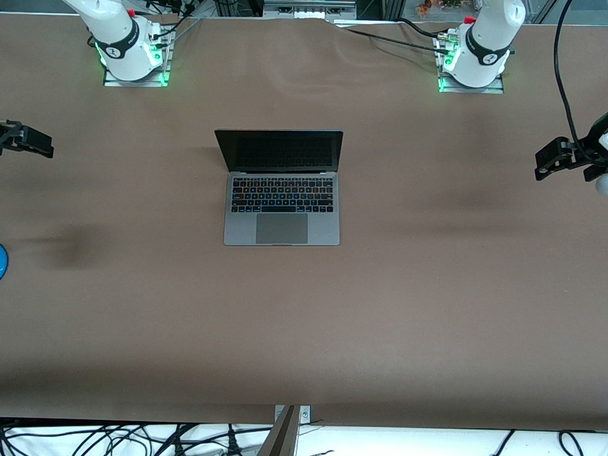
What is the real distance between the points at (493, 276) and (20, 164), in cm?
132.9
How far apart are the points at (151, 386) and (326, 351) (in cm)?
42.3
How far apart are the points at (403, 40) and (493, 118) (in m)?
0.370
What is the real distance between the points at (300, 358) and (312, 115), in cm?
68.0
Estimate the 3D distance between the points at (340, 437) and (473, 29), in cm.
110.8
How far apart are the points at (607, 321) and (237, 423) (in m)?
0.942
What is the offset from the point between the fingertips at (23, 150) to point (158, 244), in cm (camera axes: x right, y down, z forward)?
11.4, 18.0, 36.1
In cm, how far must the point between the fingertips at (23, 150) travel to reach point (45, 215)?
44.9
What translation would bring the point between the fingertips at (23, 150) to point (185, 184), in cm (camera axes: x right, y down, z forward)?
17.3, 1.7, 41.7
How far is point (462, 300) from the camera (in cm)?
104.6
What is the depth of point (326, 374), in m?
0.991
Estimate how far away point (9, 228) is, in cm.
110.8
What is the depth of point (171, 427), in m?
0.956
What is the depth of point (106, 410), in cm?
95.7
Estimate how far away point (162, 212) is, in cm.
112.2
